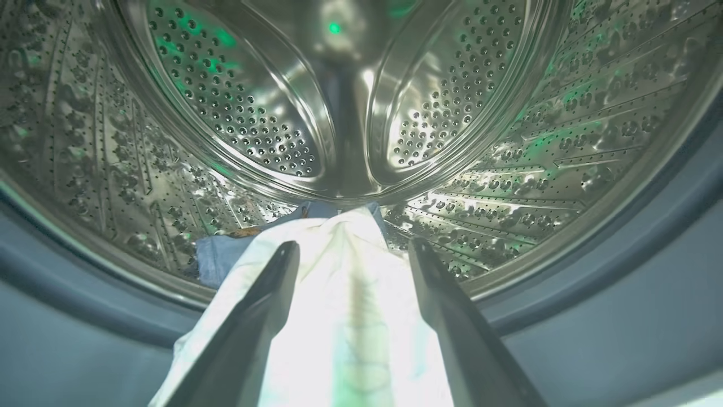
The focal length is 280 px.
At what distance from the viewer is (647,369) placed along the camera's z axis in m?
0.11

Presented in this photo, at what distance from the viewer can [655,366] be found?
107 millimetres

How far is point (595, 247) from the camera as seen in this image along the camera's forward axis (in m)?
0.14

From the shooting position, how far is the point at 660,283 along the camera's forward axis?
11.4cm

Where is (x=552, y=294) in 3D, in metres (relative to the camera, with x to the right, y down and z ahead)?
(0.112, 0.057, 0.156)

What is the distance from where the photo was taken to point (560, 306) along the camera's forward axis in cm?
15.0

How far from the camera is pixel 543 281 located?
6.53 inches

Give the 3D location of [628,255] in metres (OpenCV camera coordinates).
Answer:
(0.132, 0.029, 0.128)

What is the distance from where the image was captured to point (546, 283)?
6.41 inches

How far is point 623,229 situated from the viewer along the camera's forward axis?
0.14 meters

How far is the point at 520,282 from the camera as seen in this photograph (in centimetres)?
17.9

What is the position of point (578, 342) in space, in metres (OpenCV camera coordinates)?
(0.113, 0.076, 0.136)
